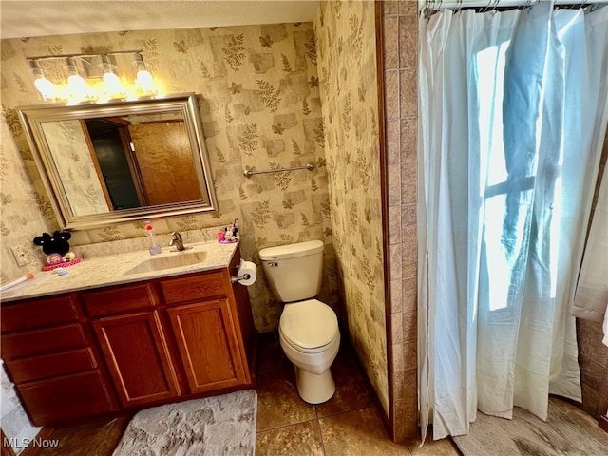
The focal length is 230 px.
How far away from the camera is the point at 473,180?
91 cm

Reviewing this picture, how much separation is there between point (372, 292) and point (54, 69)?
2.30 m

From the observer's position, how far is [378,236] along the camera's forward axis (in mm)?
974

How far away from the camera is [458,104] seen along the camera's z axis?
2.86 feet

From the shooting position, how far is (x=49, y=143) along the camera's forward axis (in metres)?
1.51

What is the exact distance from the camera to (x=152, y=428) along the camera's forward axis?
1.33 m

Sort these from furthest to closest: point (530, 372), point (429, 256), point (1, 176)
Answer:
point (1, 176) > point (530, 372) > point (429, 256)

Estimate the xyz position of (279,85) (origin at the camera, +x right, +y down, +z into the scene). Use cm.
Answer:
(-17, -98, 161)

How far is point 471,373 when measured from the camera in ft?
3.56

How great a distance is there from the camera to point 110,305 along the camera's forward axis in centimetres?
123

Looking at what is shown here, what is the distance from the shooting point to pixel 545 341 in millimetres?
1085

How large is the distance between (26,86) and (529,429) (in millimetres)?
3378

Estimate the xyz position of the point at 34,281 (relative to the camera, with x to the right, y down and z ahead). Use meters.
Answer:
(-1.54, 0.31, 1.33)

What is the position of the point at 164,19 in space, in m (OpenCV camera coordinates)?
(-0.82, -1.23, 1.38)

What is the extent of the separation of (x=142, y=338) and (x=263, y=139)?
1.43 meters

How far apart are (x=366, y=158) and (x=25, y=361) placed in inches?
79.4

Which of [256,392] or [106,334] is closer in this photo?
[106,334]

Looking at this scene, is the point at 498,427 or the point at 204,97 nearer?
the point at 498,427

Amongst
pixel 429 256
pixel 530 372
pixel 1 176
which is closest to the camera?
pixel 429 256

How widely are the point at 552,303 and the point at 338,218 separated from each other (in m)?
1.11

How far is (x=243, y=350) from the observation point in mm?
1405

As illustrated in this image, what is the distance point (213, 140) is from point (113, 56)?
74 centimetres
